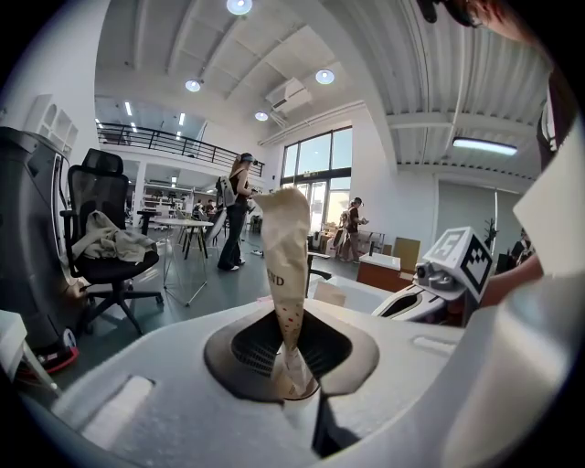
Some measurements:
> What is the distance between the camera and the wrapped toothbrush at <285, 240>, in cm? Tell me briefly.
8 cm, roughly.
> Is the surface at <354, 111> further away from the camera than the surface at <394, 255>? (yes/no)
yes
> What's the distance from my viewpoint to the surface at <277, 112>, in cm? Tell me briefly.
464 cm from the camera.
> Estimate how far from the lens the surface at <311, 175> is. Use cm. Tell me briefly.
It's roughly 494 cm from the lens.
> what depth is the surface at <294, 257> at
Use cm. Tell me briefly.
8 cm from the camera.
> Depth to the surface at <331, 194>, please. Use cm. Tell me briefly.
Estimated at 450 cm.
